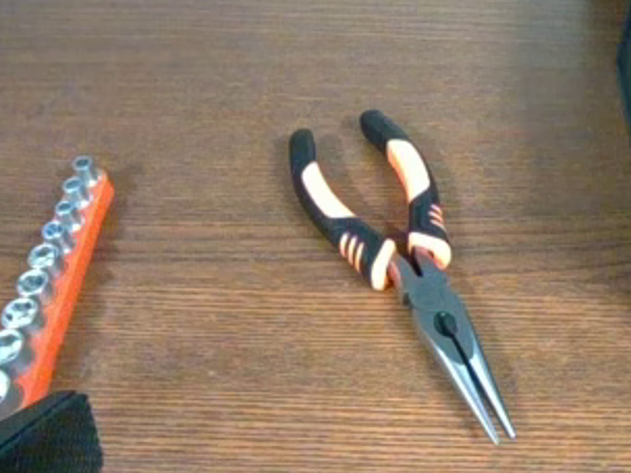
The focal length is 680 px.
Which lies at the greater depth: the spot at pixel (457,225) or the spot at pixel (279,106)? Answer in a sentence.

The spot at pixel (279,106) lies farther out.

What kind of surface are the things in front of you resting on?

They are resting on a brown surface with a wood-grain look.

From this vantage point, how far off is the orange socket rail at (40,293)? Answer in a sentence.

That's 10.7in.

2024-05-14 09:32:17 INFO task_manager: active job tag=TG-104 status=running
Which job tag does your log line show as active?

The active job tag is TG-104.

How far is the orange socket rail at (40,293) from the spot at pixel (453,245)? Tell me briefly.

Roughly 6.3in.

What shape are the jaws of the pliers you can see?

Long, narrow and tapered to points

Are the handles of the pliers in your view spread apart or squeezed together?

Spread apart

